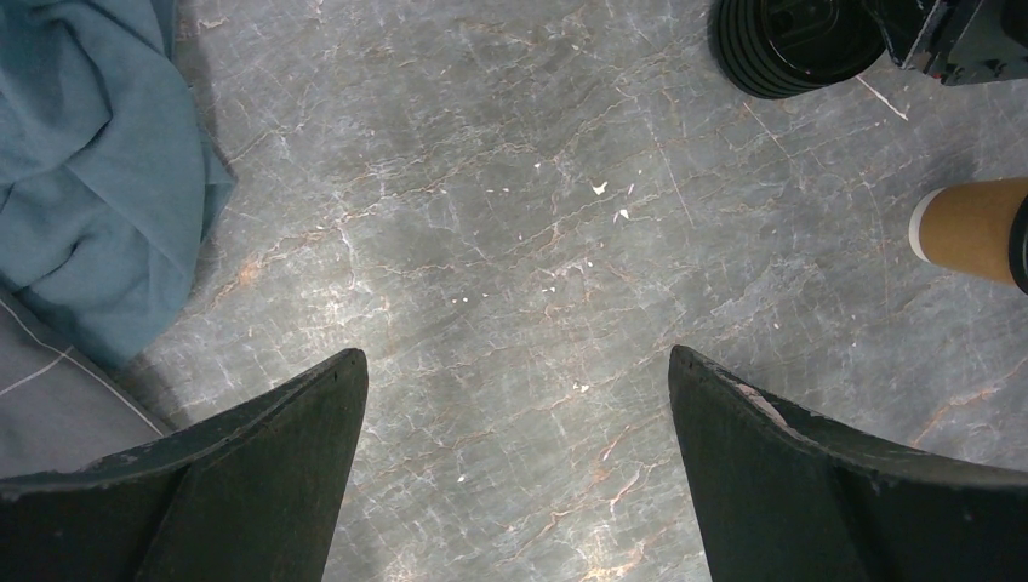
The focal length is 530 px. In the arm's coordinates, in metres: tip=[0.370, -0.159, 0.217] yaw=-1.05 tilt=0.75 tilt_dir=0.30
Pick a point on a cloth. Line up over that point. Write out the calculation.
Cloth: pixel (115, 182)
Where the gripper would land: (455, 272)
Error right in the picture: about -0.170 m
Error up in the picture: about 0.056 m
Picture right, in the arm's axes = (cos(yaw), sin(yaw)) = (cos(-1.05), sin(-1.05)) = (0.498, -0.867)
Picture up, in the arm's axes = (-sin(yaw), cos(yaw)) = (0.867, 0.498)
Move = error right * picture right + error up * picture up = -0.170 * (0.498, -0.867) + 0.056 * (0.867, 0.498) = (-0.036, 0.175) m
Target = tip + move = (0.370, -0.159) + (-0.036, 0.175) = (0.334, 0.016) m
Distance to move = sqrt((-0.036)^2 + 0.175^2) = 0.179 m
Already lined up (within 0.02 m)? 0.179 >= 0.02, so no
